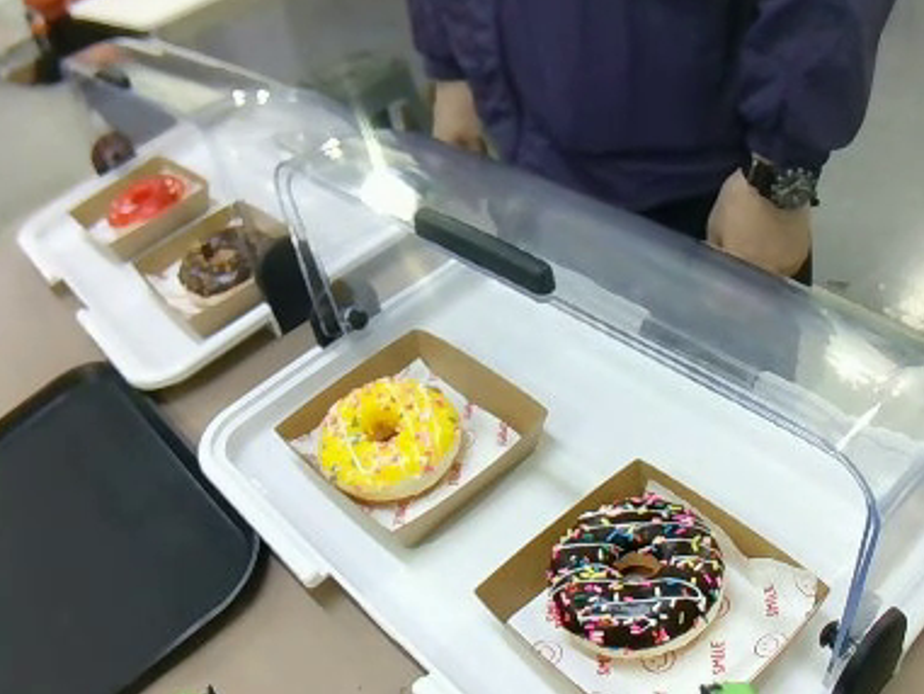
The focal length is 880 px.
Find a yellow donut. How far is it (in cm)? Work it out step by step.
Position in the image: (389, 437)
Edges: (318, 440), (459, 440)
Apparent span = 459 - 318 = 141 px
True span ≈ 9.4 cm
Depth = focal length · true span / apparent span = 880 · 9.4 / 141 = 58.7 cm
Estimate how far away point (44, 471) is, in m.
0.642
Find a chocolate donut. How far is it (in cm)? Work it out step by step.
Position in the image: (639, 571)
Edges: (551, 604), (719, 548)
Apparent span = √((719 - 551)² + (604 - 548)²) = 177 px
True span ≈ 9.2 cm
Depth = focal length · true span / apparent span = 880 · 9.2 / 177 = 45.7 cm
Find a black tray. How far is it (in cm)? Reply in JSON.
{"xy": [66, 552], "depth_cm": 57.9}
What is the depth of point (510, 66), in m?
0.749
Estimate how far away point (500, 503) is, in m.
0.540
